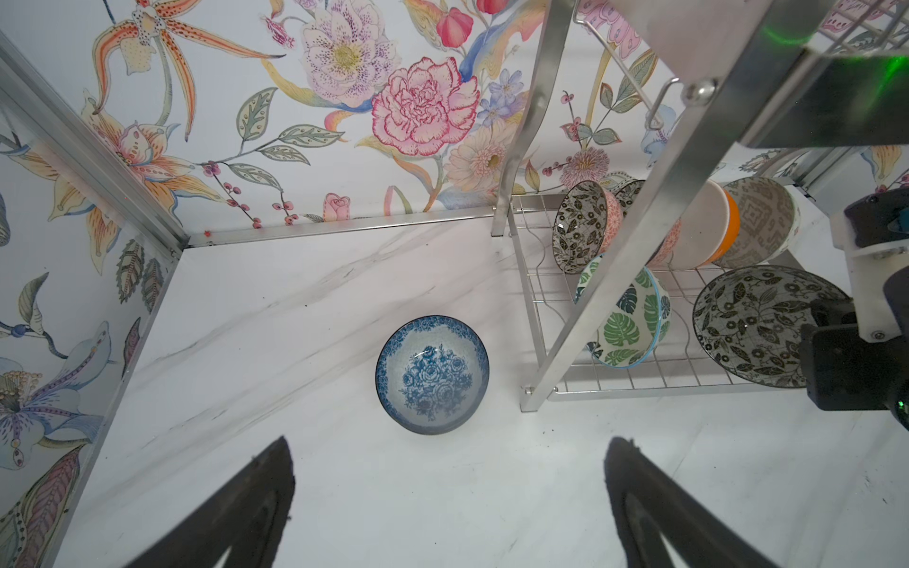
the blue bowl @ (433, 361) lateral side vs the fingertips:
left
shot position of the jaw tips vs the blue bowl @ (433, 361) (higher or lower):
lower
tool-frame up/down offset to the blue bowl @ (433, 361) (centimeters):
16.7 down
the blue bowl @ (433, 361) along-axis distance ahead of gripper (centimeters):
23.2
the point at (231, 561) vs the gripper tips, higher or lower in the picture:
lower
